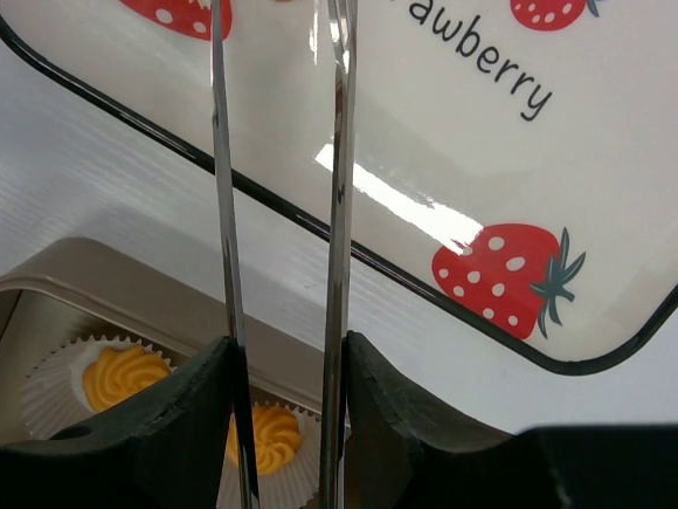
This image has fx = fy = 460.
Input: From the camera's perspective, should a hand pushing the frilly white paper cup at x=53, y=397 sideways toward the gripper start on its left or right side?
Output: left
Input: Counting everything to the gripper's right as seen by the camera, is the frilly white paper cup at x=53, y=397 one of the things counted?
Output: no
